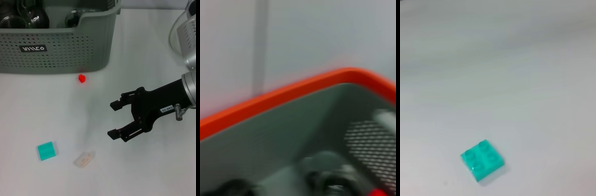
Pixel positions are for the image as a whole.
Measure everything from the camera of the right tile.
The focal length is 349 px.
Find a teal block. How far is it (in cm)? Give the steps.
Position in the image: (482, 161)
Edges: (469, 168), (496, 150)
Apparent size = √((496 - 469)² + (168 - 150)²) = 32 px
True size ≈ 3.1 cm
Depth = focal length × true size / apparent size = 349 × 3.1 / 32 = 33.8 cm
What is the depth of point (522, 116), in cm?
37.0
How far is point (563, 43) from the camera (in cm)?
44.0
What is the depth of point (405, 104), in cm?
43.9
